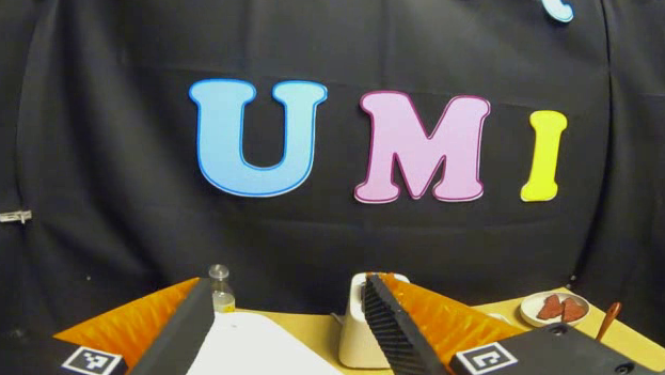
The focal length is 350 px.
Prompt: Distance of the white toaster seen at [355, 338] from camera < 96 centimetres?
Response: yep

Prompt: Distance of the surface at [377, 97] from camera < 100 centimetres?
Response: yep

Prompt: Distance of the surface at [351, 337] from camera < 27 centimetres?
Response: nope

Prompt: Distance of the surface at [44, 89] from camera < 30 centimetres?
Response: nope

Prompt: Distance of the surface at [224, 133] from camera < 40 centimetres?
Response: nope

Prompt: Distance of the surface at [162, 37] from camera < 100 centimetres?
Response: yep

